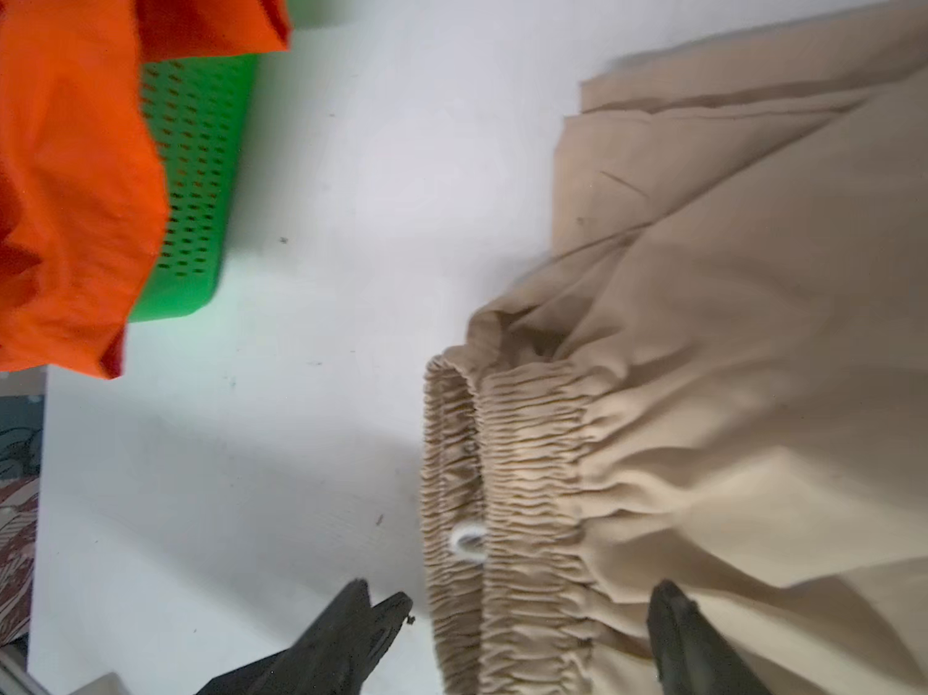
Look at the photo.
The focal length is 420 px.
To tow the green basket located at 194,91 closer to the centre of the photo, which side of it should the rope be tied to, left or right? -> right
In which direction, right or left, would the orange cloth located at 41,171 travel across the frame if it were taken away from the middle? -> left
